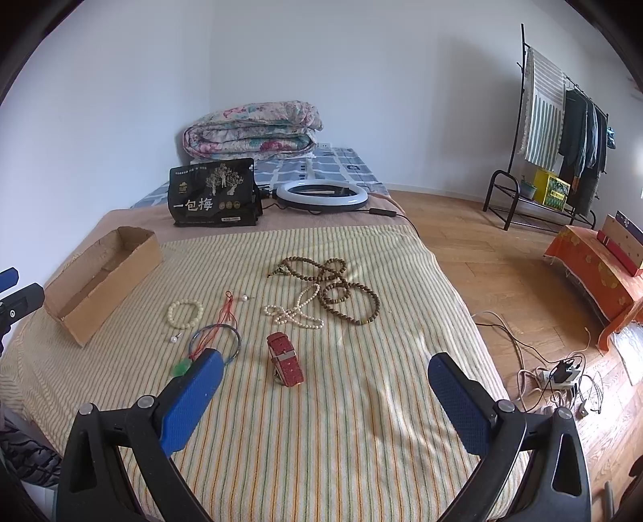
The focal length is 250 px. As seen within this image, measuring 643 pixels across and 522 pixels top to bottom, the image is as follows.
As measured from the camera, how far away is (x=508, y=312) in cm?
78.2

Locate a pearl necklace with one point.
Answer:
[297, 311]

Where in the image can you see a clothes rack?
(514, 143)

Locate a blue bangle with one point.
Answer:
(238, 335)

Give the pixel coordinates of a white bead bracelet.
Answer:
[186,314]

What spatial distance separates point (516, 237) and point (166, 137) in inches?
87.10

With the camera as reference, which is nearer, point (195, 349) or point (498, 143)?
point (195, 349)

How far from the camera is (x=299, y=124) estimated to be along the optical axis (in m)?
1.047

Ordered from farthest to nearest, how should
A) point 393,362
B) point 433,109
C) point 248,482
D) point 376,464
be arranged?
point 433,109
point 393,362
point 376,464
point 248,482

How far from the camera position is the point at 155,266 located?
404 mm

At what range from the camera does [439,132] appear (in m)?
1.474

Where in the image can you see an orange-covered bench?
[595, 265]

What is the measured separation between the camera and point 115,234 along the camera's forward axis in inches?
16.23

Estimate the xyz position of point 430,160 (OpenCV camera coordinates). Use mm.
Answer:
(825, -912, 1622)

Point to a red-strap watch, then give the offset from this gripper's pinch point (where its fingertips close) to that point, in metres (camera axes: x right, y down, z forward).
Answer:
[285,359], offset (-0.036, 0.040, 0.094)

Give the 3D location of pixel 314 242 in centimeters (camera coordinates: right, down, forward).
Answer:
(-1.6, -7.1, 47.5)

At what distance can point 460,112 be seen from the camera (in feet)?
4.407

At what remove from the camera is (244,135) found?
1.081 metres

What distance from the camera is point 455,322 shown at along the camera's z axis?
0.326m

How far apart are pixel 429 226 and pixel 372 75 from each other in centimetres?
111.7

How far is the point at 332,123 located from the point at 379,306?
1.580 metres

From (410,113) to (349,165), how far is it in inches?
33.64

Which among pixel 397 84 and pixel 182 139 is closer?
pixel 182 139
